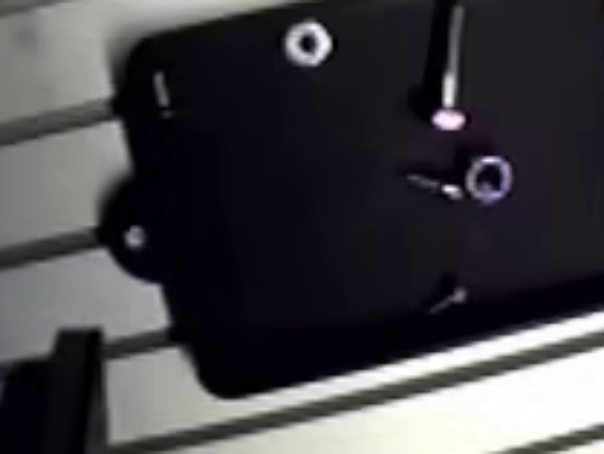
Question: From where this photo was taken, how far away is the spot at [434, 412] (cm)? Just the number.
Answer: 49.0

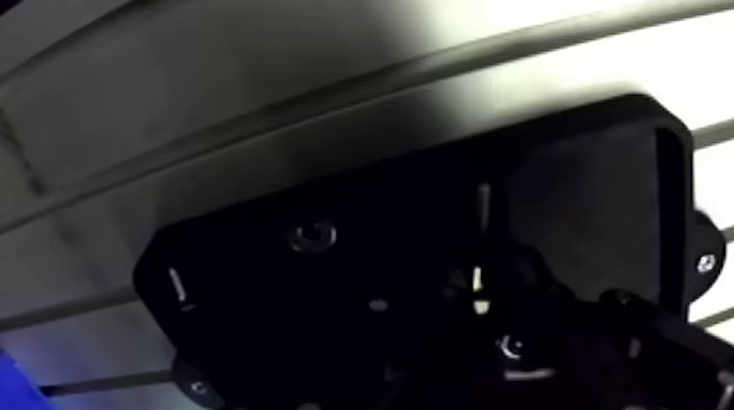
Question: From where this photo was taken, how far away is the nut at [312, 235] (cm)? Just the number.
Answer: 18.3

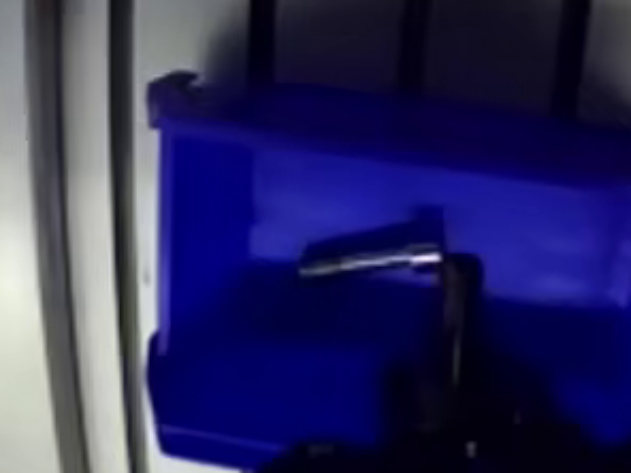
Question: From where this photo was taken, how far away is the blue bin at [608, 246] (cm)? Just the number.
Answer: 26.4

